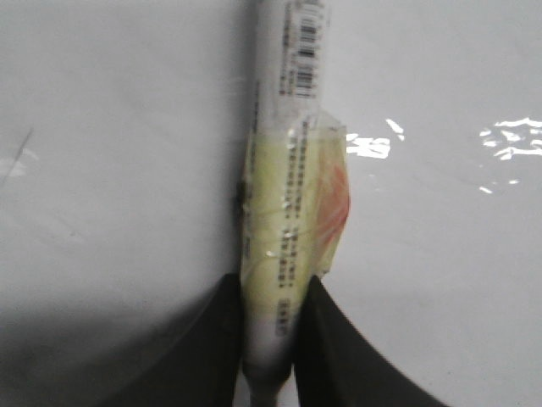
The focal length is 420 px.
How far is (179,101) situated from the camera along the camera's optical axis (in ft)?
0.364

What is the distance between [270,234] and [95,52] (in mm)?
65

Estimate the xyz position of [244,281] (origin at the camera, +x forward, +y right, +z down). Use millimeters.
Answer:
(96, -6, 22)

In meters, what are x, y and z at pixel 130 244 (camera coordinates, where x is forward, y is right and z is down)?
(0.116, -0.039, 0.016)

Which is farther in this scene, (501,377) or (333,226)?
(501,377)

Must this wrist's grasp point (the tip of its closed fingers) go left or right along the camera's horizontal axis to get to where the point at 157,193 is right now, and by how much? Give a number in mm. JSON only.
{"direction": "left", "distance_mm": 31}

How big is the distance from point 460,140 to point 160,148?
85mm

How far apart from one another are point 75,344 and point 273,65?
3.76 inches

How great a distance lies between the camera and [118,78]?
108 millimetres

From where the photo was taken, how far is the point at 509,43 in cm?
11.8

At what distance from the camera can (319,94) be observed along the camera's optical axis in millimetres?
90

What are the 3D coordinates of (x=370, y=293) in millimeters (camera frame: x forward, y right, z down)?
(128, 30, 33)

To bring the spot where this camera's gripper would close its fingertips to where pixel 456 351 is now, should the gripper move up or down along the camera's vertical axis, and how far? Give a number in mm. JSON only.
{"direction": "down", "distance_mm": 20}

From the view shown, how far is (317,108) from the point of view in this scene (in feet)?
0.295

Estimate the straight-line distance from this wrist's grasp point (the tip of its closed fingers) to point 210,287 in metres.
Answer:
0.019

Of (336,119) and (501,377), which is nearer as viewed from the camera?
(336,119)

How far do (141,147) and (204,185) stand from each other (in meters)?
0.019

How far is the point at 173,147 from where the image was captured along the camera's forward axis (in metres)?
0.113

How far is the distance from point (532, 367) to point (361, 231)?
3.07 inches

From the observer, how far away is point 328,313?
0.092 m

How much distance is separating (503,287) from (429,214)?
0.117 feet

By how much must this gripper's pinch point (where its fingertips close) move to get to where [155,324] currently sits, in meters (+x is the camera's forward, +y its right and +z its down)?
(0.005, -0.033, 0.007)

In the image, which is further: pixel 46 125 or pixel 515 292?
pixel 515 292

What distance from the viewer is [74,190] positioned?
11.2cm

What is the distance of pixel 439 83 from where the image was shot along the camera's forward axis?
0.118 m
